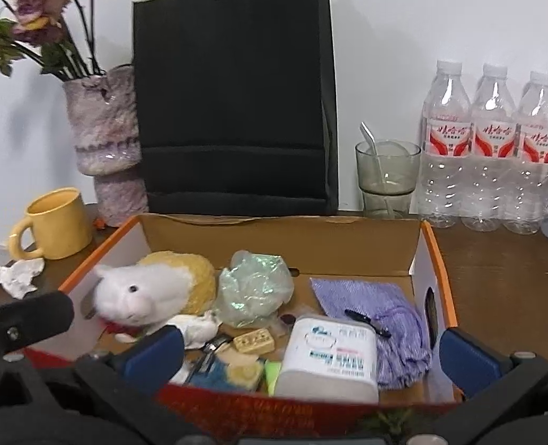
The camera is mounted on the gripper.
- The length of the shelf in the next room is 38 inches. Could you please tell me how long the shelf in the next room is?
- The shelf in the next room is 38 inches long.
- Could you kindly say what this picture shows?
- The picture shows a robot gripper in front of an open box of mixed household items on a table, with drinkware, bottles and a vase around it.
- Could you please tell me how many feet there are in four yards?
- Twelve feet
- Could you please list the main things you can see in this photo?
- I can see an open cardboard box holding a plush toy, a plastic bag, a white labelled container and a purple cloth, along with a yellow mug, a vase of flowers, a glass, clear bottles and a black upright object.
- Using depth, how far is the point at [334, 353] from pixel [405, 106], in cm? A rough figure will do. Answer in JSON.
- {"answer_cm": 38}
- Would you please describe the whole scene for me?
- An open cardboard box sits on a dark brown table, filled with assorted items such as a white and yellow plush toy, a crumpled clear plastic bag, a white labelled container and a purple cloth. A yellow mug and a vase of flowers are on the left, while a glass and three clear bottles with red and white labels stand on the right. A large black object stands upright behind the box, and dark gripper parts are visible in the foreground.
